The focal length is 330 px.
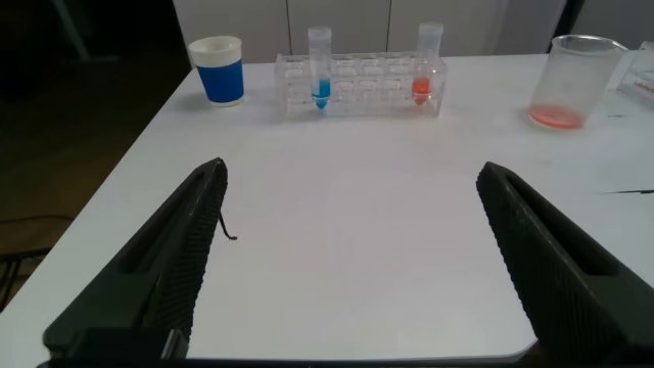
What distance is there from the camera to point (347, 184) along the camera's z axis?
37.5cm

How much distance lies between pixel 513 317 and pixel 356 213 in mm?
160

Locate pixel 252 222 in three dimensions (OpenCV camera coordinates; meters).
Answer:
(-0.069, 0.040, 0.336)

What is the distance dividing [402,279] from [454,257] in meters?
0.055

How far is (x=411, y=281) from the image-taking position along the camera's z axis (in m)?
0.279

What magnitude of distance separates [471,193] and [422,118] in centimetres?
16.7

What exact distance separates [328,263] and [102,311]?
24.2 cm

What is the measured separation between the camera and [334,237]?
0.318 m

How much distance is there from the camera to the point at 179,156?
1.397ft

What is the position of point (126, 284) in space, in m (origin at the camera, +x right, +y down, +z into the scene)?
(-0.041, 0.022, 0.070)

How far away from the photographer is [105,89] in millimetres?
2398

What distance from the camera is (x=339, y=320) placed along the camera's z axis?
0.840 feet

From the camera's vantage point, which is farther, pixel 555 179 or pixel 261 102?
pixel 261 102

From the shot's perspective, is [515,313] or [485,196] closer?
[485,196]

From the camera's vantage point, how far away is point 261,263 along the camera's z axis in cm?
29.8

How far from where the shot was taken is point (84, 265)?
301mm

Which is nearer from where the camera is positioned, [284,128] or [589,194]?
[589,194]

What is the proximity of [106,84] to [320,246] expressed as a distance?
2.802 meters

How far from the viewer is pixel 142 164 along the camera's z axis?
41.6 centimetres

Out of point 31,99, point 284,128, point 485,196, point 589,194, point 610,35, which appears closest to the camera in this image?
point 485,196

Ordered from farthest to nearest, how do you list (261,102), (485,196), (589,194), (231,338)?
(261,102)
(589,194)
(231,338)
(485,196)

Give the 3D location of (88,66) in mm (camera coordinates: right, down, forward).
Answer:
(-1945, -970, 2735)

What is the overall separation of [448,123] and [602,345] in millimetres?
441
